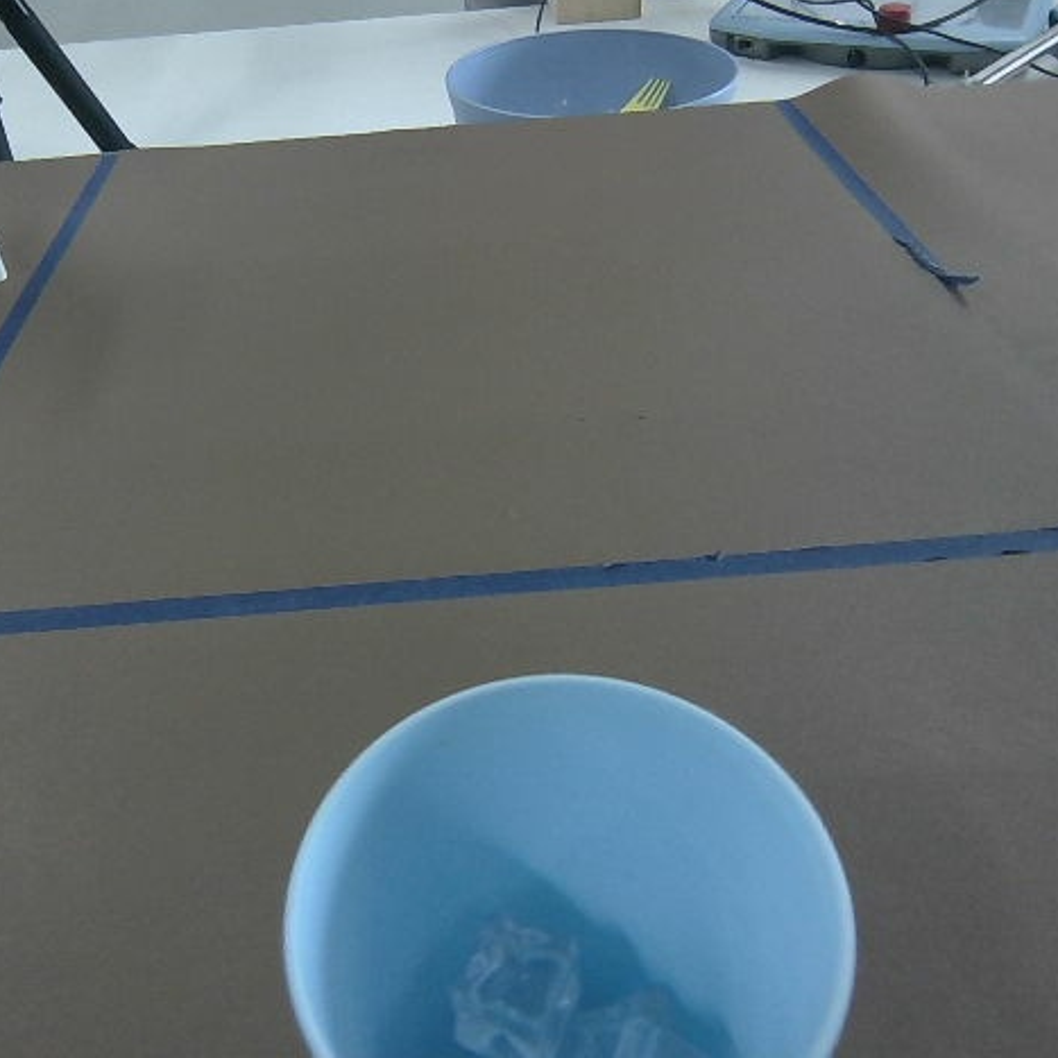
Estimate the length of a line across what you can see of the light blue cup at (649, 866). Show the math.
Actual span: about 7.8 cm
Edges: (295, 866), (841, 866)
Apparent span = 841 - 295 = 546 px
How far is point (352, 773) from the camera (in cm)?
15.9
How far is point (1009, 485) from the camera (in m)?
0.339
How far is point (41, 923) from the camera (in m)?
0.241
